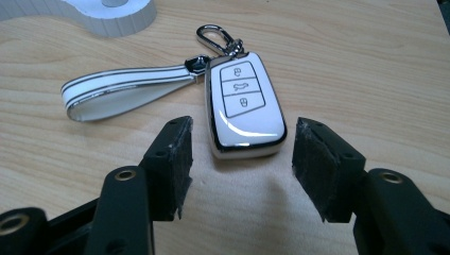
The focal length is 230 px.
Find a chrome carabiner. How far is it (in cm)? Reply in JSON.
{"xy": [234, 49], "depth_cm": 16.1}
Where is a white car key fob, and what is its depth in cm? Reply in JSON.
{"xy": [244, 114], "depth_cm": 12.0}
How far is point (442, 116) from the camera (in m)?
0.150
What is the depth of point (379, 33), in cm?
19.5
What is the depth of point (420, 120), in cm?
14.7
